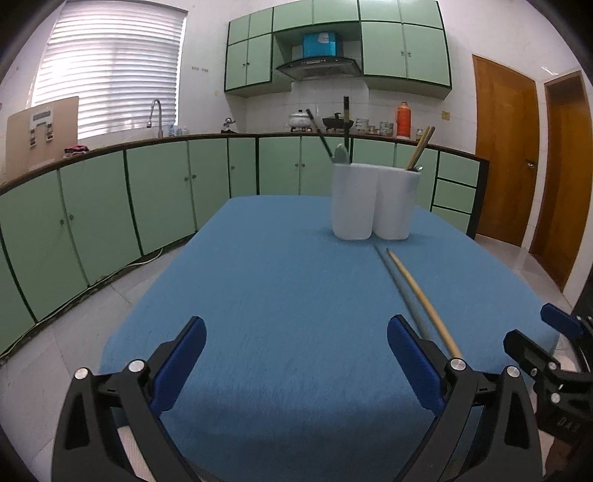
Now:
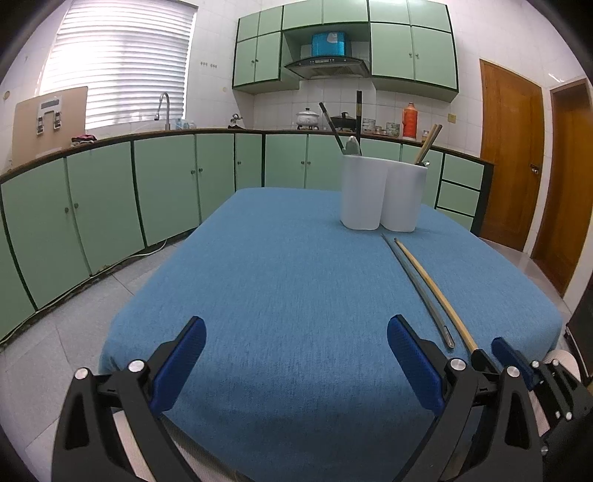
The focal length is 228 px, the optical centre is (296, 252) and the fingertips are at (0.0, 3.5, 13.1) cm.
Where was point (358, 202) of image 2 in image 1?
[349, 212]
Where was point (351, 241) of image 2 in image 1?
[343, 253]
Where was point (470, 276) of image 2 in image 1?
[464, 285]
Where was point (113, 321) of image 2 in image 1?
[112, 331]
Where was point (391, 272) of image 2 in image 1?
[383, 286]
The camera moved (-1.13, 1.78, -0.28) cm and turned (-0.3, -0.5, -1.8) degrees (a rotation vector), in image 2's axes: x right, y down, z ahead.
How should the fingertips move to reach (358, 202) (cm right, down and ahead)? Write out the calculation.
Match in image 1: (349, 212)
Lens distortion: too large to triangulate
Estimated depth: about 35.2 cm
Right of the camera: about 9.9 cm
Down from the camera: about -8.1 cm
From the fingertips = (right, down, depth) - fingertips = (9.9, -8.1, 35.2) - (0.0, 3.5, 13.1) = (9.9, -11.6, 22.1) cm
Between the fingers? no
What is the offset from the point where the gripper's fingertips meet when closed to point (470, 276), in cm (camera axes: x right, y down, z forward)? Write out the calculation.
Match in image 1: (464, 285)
Lens distortion: too large to triangulate
Estimated depth: about 24.8 cm
Right of the camera: about 24.2 cm
Down from the camera: about 3.2 cm
From the fingertips = (right, down, depth) - fingertips = (24.2, 3.2, 24.8) - (0.0, 3.5, 13.1) = (24.2, -0.3, 11.7) cm
Between the fingers? no
